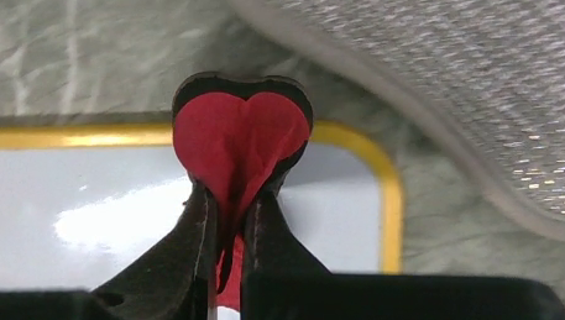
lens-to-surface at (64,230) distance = 175 mm
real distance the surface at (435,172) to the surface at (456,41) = 45 mm
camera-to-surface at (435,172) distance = 162 mm
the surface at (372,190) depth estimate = 165 mm
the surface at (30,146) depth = 164 mm
